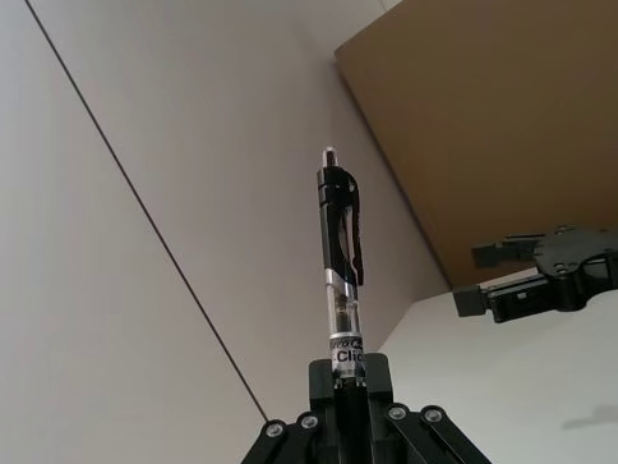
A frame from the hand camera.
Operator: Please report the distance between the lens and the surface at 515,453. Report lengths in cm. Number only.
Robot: 45.9
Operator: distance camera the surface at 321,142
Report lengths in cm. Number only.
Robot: 88.2
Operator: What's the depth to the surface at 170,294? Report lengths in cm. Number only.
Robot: 58.3
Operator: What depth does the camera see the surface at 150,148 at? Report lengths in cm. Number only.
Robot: 61.7
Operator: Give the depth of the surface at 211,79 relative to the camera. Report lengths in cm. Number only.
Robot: 72.8
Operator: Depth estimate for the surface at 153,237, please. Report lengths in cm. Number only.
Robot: 58.9
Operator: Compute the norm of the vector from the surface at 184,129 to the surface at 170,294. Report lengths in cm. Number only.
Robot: 22.2
